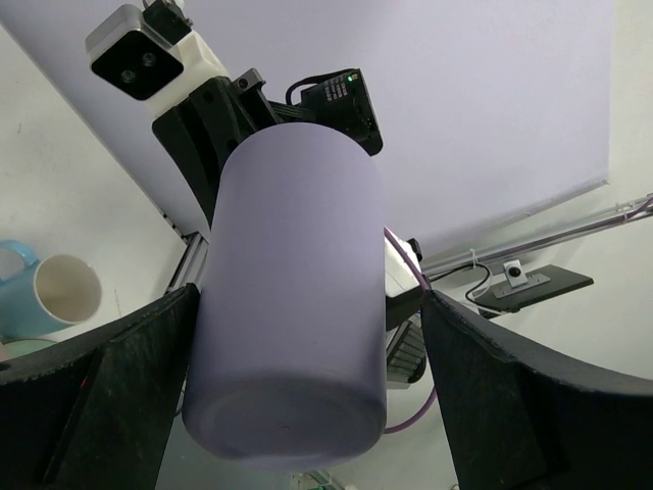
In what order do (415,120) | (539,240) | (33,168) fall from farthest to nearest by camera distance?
(539,240)
(415,120)
(33,168)

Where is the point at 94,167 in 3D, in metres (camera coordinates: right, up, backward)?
(-0.392, 0.135, -0.672)

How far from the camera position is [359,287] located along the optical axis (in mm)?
129

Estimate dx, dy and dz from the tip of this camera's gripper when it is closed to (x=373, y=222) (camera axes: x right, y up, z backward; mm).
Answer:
(25, 28, -8)

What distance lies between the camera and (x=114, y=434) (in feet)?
0.298

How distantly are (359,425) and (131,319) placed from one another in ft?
0.233

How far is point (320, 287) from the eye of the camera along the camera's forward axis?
0.121 metres

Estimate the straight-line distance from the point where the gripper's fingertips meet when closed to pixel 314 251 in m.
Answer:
0.027

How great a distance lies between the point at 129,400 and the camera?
9.7 cm

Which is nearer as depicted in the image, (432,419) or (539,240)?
(539,240)

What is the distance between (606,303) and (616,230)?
0.281 meters

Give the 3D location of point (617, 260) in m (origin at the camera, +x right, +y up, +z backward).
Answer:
(0.776, -0.035, -1.047)

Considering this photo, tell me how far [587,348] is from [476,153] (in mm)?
892

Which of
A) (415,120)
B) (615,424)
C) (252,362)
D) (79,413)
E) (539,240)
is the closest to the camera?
(615,424)

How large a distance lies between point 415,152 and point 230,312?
73.0cm

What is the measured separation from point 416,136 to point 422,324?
0.675m

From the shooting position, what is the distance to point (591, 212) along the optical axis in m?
0.834

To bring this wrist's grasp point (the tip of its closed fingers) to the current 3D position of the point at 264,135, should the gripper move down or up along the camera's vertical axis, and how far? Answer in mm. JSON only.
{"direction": "up", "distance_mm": 67}

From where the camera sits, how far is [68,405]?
75mm

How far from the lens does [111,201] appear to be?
68.5 cm

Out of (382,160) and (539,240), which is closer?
(382,160)

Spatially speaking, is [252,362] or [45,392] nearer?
[45,392]

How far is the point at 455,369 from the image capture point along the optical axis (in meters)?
0.110

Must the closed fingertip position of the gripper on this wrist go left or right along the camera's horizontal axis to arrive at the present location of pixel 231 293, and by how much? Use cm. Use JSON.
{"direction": "left", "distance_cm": 2.3}

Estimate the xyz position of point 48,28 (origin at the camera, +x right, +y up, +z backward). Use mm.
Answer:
(-443, 351, -632)

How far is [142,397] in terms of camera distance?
4.09 inches

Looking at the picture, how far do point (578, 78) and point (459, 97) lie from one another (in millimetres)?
219
